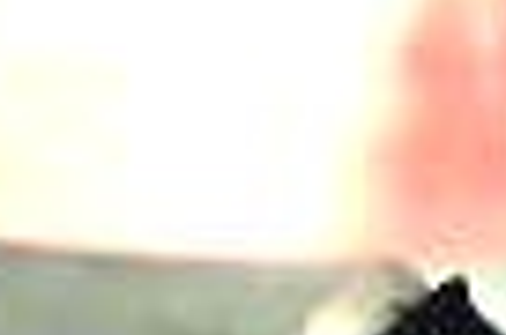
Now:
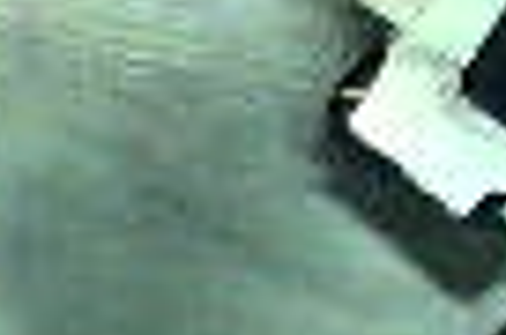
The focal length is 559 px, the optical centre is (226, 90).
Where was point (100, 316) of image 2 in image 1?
out of view
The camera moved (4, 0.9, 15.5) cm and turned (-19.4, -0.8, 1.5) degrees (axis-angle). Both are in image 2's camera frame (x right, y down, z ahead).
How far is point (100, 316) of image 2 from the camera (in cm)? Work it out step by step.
Same point in image 1: out of view, so can't triangulate
Depth by eye: about 14.9 cm
